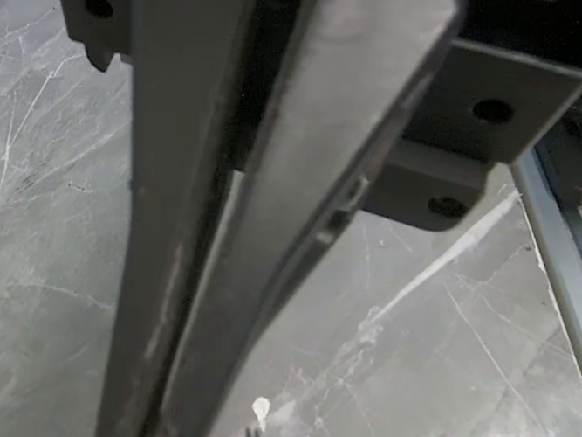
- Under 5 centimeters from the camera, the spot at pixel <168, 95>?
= no
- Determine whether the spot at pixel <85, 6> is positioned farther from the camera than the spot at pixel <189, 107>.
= yes
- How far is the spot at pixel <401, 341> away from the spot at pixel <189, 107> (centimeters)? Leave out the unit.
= 21.0
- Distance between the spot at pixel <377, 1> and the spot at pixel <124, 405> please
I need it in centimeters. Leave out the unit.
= 6.4
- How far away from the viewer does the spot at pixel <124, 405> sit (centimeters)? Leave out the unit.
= 7.9
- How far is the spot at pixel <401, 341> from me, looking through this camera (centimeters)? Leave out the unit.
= 27.6
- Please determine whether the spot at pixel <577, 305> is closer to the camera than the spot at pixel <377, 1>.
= no
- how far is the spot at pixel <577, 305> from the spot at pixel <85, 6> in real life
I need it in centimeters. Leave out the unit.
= 25.1
